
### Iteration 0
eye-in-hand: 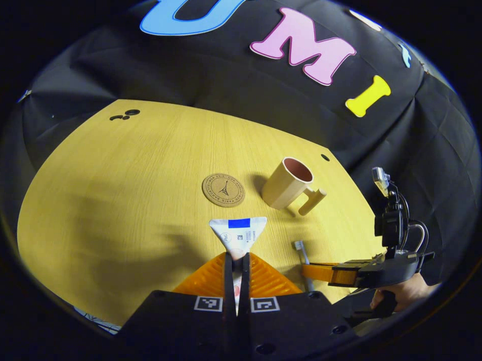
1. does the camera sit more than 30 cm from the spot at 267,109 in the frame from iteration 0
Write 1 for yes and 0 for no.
1

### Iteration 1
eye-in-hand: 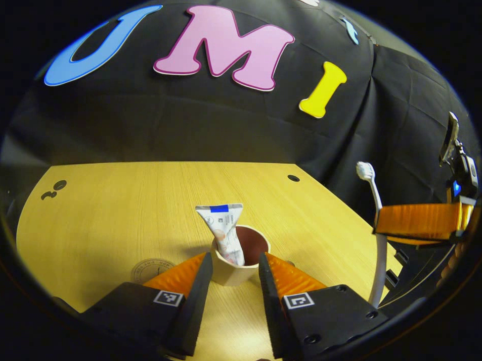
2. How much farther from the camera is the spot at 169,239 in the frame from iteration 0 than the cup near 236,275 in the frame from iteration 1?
3.9 cm.
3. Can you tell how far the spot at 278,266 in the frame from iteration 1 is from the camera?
11.1 cm.

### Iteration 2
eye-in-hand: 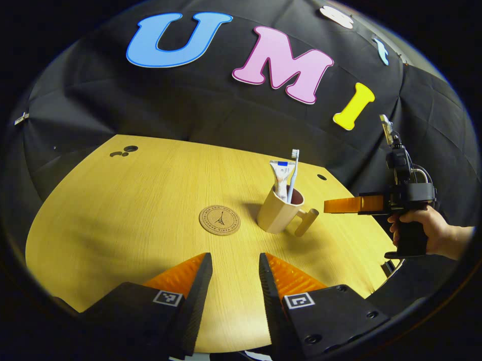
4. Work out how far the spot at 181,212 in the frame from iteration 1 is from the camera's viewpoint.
32.8 cm.
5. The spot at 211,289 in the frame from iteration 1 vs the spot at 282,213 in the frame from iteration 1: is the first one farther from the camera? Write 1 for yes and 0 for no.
0
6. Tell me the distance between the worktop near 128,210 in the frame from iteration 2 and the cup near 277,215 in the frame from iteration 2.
30.8 cm.
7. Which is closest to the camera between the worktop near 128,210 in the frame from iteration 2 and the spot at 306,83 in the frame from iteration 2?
The worktop near 128,210 in the frame from iteration 2.
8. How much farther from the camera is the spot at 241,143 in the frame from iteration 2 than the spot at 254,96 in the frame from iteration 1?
22.5 cm.
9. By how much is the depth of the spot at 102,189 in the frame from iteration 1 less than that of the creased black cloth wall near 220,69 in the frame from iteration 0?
10.9 cm.
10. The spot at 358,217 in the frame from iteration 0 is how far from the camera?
44.4 cm.
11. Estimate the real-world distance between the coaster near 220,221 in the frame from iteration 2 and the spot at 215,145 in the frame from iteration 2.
41.1 cm.
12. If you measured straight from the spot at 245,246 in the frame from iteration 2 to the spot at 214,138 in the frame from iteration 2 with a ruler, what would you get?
48.2 cm.
